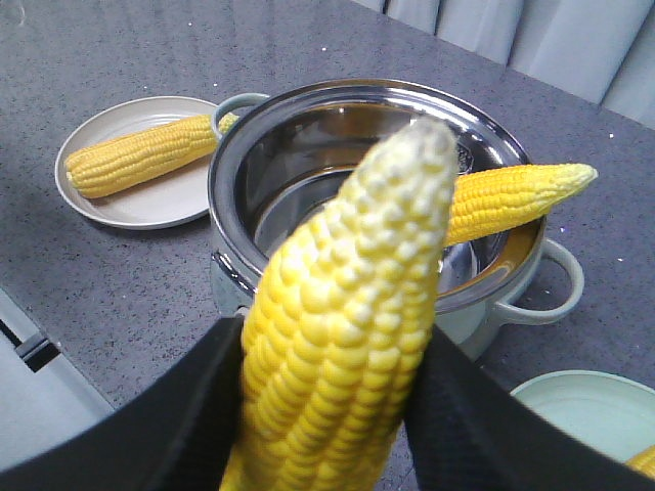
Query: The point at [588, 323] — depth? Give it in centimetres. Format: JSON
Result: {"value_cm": 45.2}
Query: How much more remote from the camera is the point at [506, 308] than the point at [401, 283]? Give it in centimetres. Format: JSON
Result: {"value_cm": 21.5}
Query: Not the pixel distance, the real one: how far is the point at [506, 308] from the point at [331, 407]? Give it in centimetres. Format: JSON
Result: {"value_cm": 23.7}
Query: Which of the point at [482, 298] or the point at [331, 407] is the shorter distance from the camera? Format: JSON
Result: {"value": "point at [331, 407]"}
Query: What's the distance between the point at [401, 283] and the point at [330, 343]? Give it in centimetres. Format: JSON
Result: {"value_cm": 1.8}
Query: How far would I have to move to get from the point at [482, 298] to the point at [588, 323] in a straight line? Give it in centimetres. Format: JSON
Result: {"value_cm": 21.0}
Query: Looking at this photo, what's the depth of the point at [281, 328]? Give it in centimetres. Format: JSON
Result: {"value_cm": 9.9}
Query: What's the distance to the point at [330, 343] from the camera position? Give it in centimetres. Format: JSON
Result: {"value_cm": 9.5}
